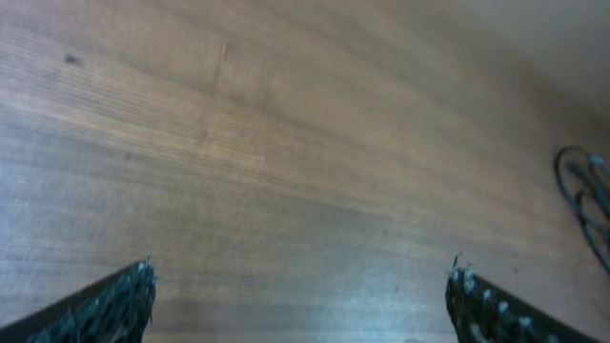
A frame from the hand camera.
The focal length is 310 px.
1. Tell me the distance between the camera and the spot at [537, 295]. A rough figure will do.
The depth is 30 centimetres.
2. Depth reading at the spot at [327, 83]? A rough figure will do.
About 26 centimetres.
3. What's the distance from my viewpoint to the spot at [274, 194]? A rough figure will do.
I'd estimate 19 centimetres.
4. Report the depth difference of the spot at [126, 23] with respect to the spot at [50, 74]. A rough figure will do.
The spot at [126, 23] sits 3 centimetres further back.
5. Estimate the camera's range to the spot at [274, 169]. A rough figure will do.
I'd estimate 20 centimetres.
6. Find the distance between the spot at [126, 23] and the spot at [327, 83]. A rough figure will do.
Somewhere around 15 centimetres.
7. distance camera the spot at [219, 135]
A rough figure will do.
It's roughly 19 centimetres from the lens.
